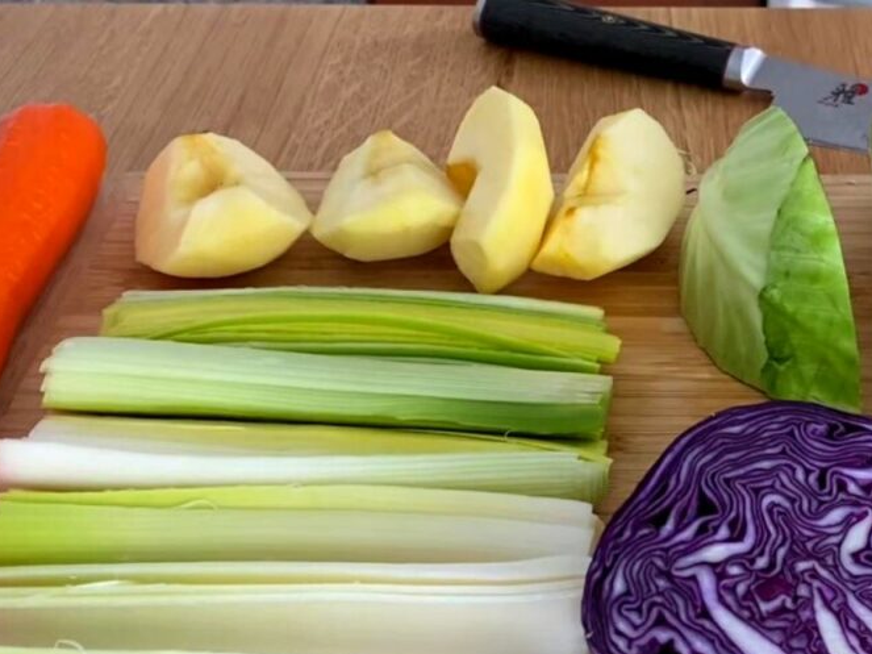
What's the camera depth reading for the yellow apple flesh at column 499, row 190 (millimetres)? approximately 602 mm
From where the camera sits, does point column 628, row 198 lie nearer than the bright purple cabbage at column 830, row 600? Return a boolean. false
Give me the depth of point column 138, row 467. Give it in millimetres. approximately 550 mm
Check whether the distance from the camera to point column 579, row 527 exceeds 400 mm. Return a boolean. true
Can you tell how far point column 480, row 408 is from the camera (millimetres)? approximately 572 mm
